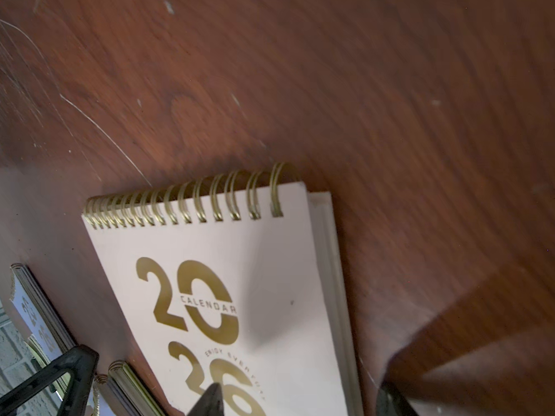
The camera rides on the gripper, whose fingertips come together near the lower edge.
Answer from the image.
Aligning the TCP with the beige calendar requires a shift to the left.
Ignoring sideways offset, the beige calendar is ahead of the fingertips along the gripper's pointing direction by 0.024 meters.
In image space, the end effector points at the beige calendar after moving up.
